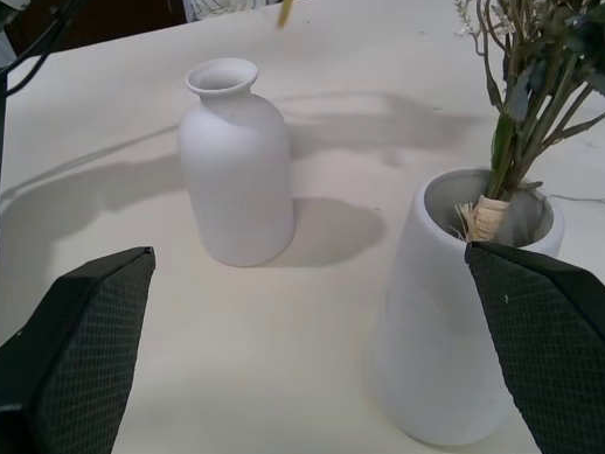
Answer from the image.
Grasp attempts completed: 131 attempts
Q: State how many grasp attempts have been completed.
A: 131 attempts
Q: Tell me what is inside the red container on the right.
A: The container is white; it holds a bunch of stems.
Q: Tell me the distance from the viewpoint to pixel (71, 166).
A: It's 44.4 cm away.
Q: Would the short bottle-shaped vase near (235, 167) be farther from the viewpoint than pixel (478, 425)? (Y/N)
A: Y
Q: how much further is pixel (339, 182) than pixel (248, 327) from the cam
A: My estimate is 10.2 cm.
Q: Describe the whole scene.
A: Two white vases stand on a pale surface, casting soft shadows. The one on the right holds a bundle of stems with greenery, while the narrow-necked one farther back has nothing visible sticking out of it. Two dark, textured gripper fingers reach in from the lower corners.
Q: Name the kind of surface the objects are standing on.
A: They are standing on a smooth, off-white surface that looks like a tabletop.
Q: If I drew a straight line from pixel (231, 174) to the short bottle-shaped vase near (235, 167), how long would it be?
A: Estimated: 0.6 cm.
